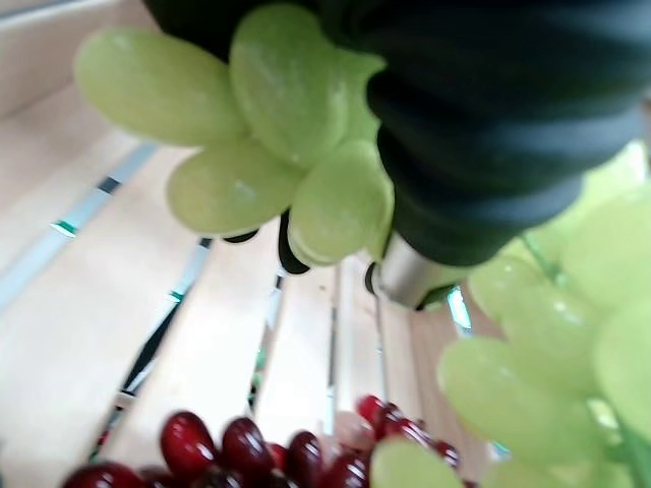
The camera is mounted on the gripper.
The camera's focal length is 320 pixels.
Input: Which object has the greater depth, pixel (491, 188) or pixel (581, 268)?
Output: Pixel (581, 268)
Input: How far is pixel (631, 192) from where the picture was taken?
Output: ~7.2cm
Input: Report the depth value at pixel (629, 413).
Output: ~6.6cm
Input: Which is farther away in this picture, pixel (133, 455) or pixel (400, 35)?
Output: Pixel (133, 455)
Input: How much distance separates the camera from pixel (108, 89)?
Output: ~6.3cm
